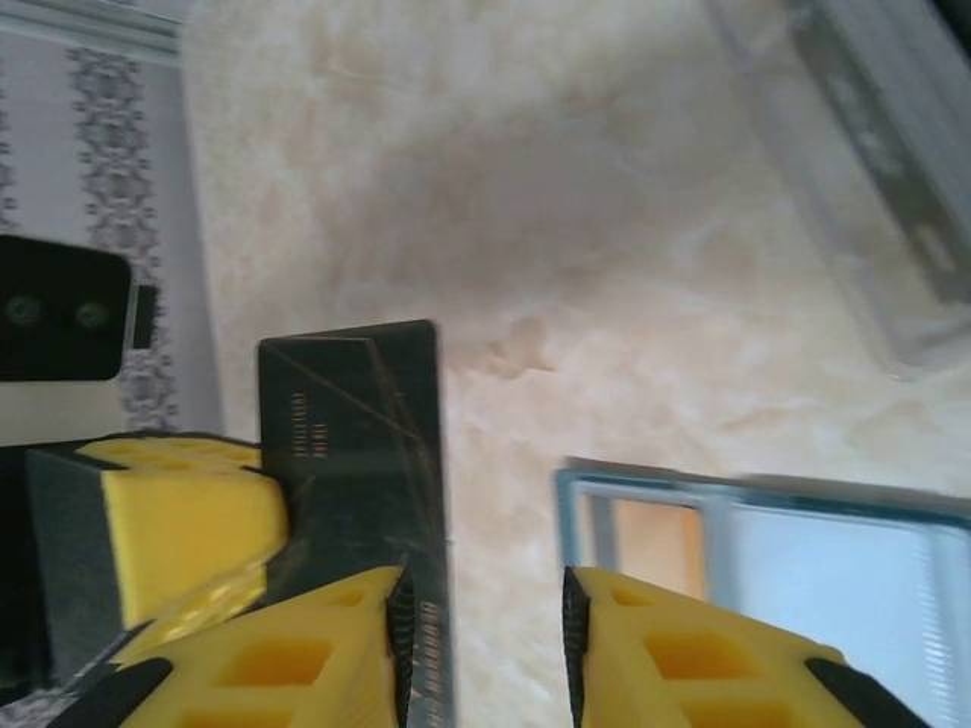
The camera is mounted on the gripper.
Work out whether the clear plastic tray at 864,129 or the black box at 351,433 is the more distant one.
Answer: clear plastic tray
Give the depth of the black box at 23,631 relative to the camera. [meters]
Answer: 0.148
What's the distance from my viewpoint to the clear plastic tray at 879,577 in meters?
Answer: 0.159
